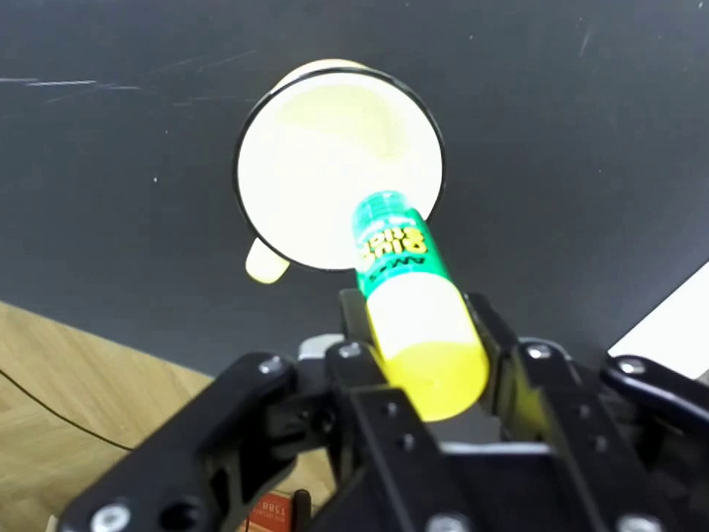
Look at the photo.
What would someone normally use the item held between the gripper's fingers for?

Sticking paper together

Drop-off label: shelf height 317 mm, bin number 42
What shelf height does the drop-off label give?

317 mm

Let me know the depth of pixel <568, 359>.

12.9 cm.

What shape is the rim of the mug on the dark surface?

Round

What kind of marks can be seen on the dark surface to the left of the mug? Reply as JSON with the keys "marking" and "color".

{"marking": "scratches", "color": "white"}

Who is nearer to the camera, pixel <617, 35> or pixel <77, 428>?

Pixel <617, 35>.

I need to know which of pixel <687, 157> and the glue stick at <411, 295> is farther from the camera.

Pixel <687, 157>.

